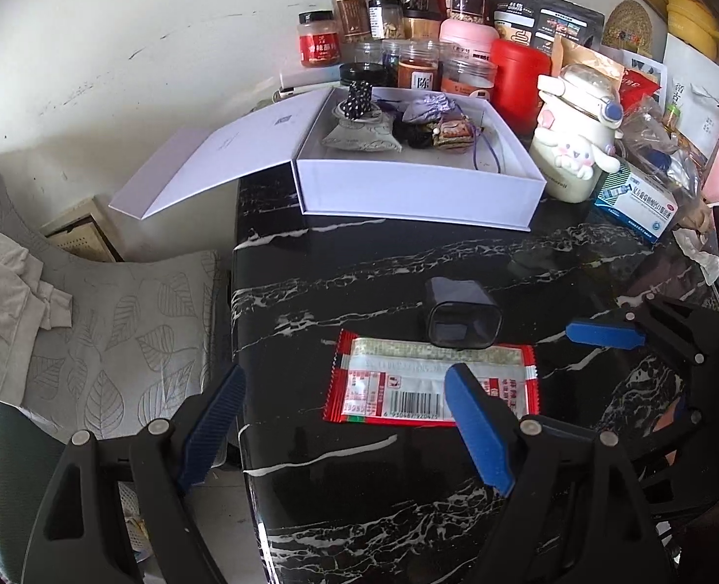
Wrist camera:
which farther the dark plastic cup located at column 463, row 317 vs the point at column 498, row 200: The point at column 498, row 200.
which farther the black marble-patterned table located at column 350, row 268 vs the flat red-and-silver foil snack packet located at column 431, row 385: The black marble-patterned table.
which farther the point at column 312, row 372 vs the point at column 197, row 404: The point at column 312, row 372.
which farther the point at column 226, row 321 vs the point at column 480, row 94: The point at column 226, row 321.
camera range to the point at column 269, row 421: 17.2 centimeters.
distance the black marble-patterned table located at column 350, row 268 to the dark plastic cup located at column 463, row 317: 10.5 centimeters.
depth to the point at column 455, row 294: 17.6 centimeters.
